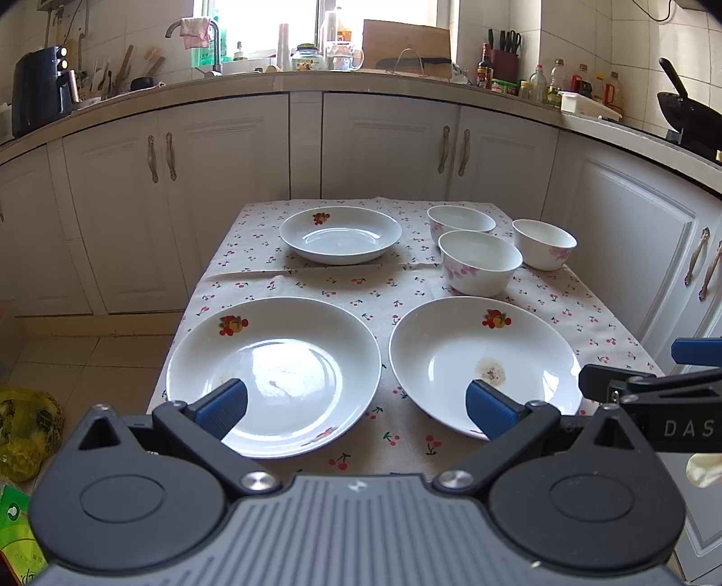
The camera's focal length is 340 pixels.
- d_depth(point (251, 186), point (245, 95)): 15.6cm
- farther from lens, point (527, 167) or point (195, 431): point (527, 167)
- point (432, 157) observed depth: 90.1cm
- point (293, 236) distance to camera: 51.0cm
